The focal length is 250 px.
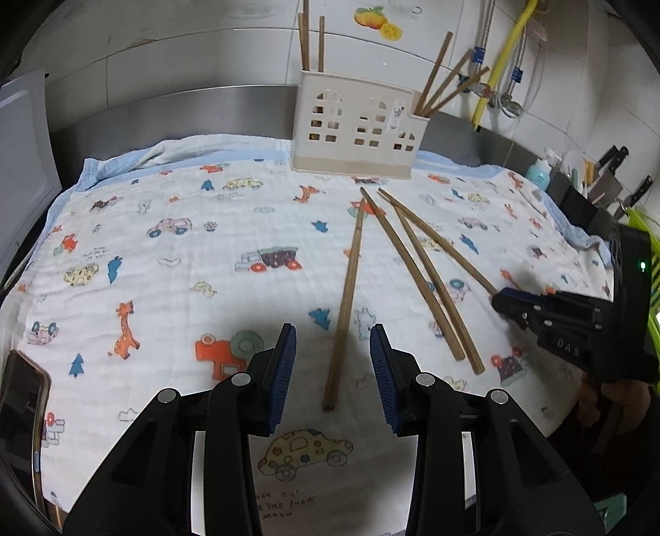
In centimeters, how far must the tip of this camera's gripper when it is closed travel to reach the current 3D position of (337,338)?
3.7

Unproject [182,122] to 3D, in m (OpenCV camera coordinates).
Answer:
(-0.242, -0.233, 0.307)

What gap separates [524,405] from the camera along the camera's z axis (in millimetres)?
134

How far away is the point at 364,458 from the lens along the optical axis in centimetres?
11.0

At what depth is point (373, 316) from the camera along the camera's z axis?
0.602 ft

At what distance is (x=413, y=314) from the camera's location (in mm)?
190

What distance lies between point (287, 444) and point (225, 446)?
81 millimetres

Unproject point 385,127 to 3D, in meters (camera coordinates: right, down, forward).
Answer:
(0.072, -0.192, 0.308)

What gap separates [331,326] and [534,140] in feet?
2.515

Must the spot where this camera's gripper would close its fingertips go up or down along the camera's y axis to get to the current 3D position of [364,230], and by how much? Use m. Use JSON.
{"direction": "up", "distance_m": 0.072}

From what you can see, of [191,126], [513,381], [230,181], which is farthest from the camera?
[191,126]

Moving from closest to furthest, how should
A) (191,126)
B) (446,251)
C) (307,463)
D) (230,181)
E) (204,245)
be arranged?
1. (307,463)
2. (204,245)
3. (446,251)
4. (230,181)
5. (191,126)

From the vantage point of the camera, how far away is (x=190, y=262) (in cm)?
19.0

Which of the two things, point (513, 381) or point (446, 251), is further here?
point (446, 251)

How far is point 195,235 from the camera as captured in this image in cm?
21.3

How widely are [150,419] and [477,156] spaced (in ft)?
2.428

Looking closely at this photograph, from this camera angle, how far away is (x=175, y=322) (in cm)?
14.9

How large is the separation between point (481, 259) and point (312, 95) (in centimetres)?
28.2

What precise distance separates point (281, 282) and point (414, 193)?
0.817 feet

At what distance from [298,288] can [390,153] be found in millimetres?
261

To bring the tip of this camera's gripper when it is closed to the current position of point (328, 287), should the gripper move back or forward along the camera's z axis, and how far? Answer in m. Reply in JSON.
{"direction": "forward", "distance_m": 0.066}

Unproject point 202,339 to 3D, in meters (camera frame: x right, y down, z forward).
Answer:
(-0.085, 0.048, 0.146)

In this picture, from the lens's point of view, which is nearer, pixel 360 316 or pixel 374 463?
pixel 374 463

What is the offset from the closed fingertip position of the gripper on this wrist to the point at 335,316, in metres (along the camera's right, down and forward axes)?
(0.002, 0.000, 0.048)

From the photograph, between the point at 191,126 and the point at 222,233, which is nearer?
the point at 222,233

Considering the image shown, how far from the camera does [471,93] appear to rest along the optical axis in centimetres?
43.2

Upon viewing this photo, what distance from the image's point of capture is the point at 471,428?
5.8cm
